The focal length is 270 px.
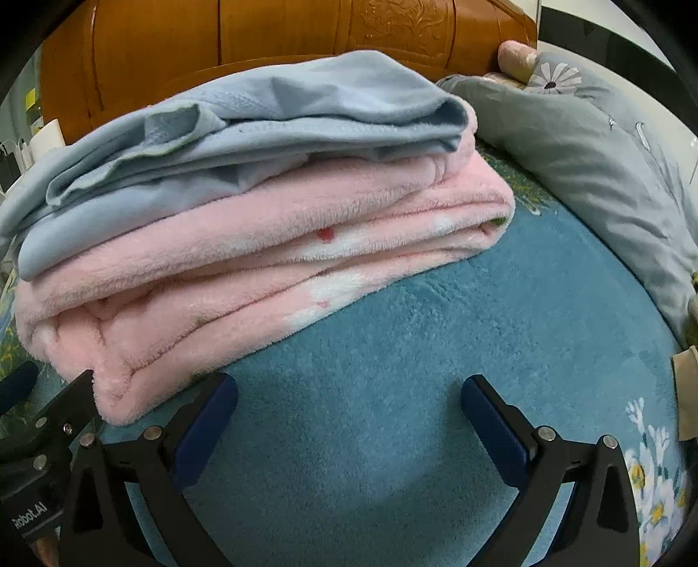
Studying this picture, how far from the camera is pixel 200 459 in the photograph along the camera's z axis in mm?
71

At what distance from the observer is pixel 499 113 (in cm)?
27.9

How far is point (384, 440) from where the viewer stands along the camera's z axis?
0.350 feet

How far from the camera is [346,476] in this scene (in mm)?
96

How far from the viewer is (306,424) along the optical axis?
109 millimetres

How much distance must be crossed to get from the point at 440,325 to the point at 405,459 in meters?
0.077

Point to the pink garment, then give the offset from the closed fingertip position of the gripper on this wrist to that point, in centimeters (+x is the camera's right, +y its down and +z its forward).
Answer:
(244, 278), offset (-4.5, -4.5, -2.2)

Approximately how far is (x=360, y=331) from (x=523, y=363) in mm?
102

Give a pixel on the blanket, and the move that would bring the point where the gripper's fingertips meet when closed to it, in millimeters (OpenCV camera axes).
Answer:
[436,350], offset (46, -9, 8)

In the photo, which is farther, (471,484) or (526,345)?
(526,345)

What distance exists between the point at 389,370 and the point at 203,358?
0.088 metres

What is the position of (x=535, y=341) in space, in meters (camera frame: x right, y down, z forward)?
(0.123, 0.028, 0.145)

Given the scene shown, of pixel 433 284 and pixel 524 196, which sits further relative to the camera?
pixel 524 196

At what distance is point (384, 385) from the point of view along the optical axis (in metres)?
0.123

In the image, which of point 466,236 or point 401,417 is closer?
point 401,417

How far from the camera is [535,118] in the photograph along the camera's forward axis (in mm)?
238

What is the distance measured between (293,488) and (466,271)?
0.168 metres

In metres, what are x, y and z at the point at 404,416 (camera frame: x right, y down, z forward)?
(0.026, 0.054, 0.114)

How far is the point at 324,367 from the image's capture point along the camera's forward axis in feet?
0.416

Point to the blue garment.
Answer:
[261, 131]

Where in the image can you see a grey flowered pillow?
(590, 153)
